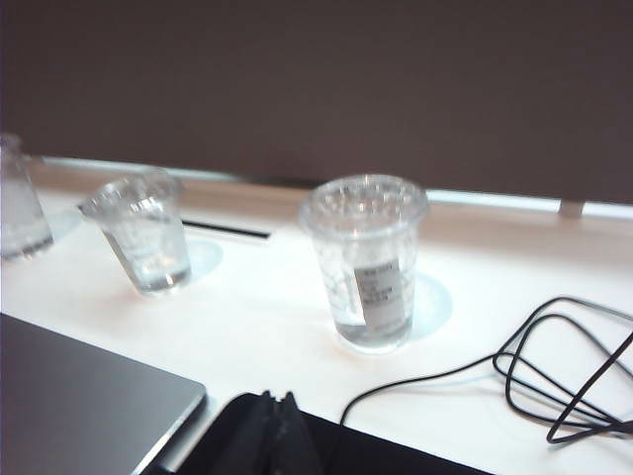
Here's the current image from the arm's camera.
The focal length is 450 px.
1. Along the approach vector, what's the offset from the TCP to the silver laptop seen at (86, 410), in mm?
approximately 147 mm
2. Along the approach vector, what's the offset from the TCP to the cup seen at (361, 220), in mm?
approximately 215 mm
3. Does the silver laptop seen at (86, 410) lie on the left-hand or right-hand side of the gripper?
left
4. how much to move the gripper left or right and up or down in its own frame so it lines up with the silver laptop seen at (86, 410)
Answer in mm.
left by 164 mm, down by 196 mm
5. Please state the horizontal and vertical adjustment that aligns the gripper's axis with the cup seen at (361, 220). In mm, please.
right by 32 mm, down by 74 mm
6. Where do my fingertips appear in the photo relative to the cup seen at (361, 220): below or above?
below
